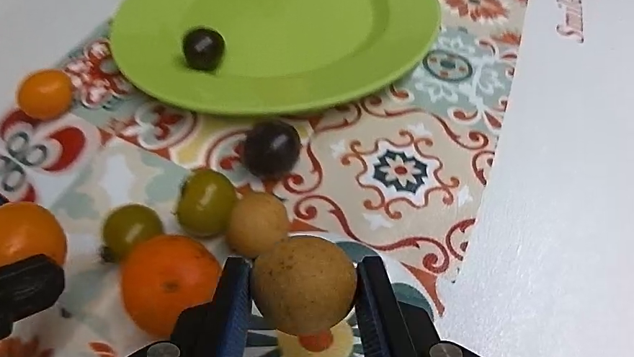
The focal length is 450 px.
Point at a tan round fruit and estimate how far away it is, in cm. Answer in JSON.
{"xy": [306, 279], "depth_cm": 10.7}
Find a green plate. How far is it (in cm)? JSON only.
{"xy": [315, 38], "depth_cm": 27.9}
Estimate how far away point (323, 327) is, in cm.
11.0
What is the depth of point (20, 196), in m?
0.212
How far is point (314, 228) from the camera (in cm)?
19.8
